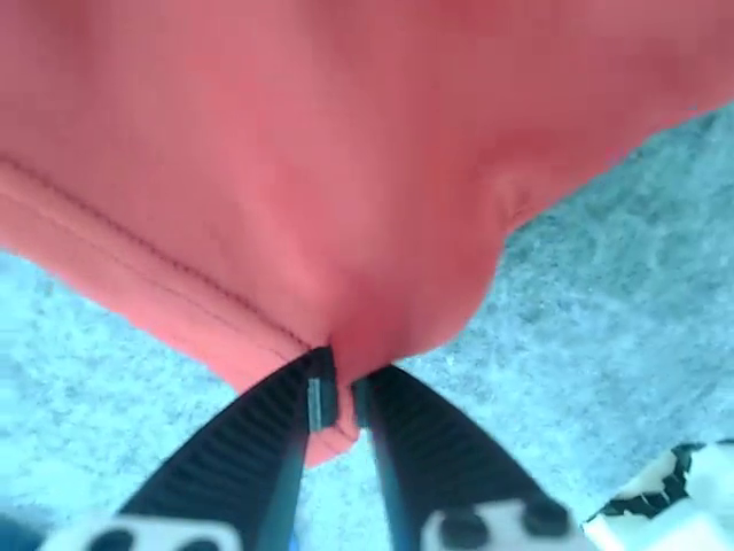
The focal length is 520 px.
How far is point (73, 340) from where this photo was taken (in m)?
0.126

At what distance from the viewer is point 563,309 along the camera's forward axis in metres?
0.157

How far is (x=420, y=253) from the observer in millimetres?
125

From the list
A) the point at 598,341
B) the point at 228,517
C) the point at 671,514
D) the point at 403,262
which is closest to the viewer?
the point at 228,517

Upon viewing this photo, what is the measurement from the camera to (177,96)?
0.100 meters

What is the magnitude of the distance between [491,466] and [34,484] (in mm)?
135

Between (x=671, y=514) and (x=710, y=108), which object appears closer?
(x=710, y=108)

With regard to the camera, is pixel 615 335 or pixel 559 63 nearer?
pixel 559 63

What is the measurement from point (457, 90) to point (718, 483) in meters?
0.204

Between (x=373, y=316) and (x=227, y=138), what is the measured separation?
5.5 centimetres

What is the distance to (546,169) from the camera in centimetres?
12.3

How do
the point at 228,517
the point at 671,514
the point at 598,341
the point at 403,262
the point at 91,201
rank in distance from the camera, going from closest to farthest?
the point at 228,517 → the point at 91,201 → the point at 403,262 → the point at 598,341 → the point at 671,514

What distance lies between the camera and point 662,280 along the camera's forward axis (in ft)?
0.523

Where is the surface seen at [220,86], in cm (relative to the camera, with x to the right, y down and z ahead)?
(-2.8, -3.7, 10.1)

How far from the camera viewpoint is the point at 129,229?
0.109m

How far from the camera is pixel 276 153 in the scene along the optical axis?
0.359ft

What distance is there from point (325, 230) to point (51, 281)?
6.2 centimetres

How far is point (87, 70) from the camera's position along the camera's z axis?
9.4 cm

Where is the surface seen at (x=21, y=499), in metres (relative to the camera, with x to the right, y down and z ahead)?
(-0.102, 0.066, 0.152)

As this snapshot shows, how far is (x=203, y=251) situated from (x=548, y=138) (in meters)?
0.083

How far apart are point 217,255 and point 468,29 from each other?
72 mm

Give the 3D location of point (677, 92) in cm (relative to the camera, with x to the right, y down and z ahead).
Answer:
(7.2, -4.2, 11.9)

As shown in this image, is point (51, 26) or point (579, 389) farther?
point (579, 389)
